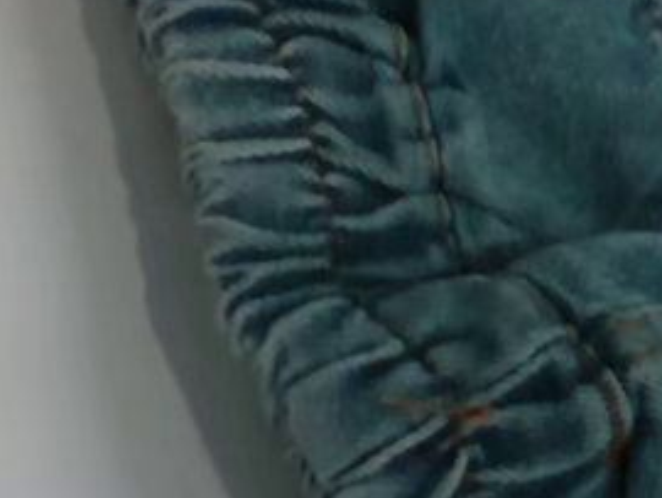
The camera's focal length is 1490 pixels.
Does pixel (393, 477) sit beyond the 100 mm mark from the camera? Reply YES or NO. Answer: YES
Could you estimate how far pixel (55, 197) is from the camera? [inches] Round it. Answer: 11 in
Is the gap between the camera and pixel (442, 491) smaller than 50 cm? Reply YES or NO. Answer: YES
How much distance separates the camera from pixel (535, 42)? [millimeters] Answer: 305 mm
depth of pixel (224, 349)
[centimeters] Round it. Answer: 28 cm
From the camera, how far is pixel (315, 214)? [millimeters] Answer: 271 mm
